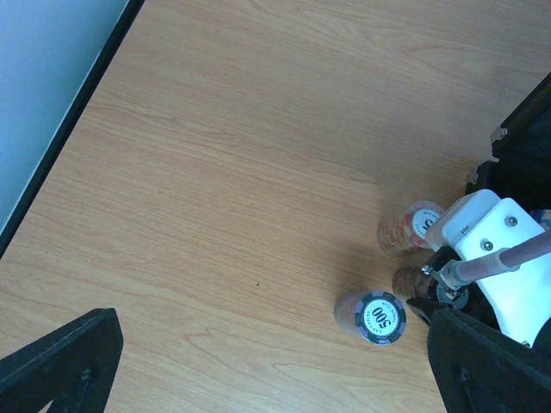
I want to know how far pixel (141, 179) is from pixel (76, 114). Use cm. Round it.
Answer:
roughly 15 cm
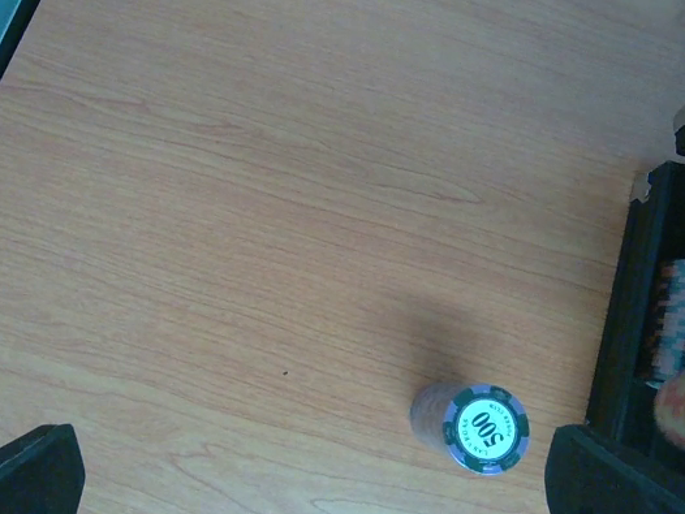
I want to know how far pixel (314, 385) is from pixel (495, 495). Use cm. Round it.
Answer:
roughly 12 cm
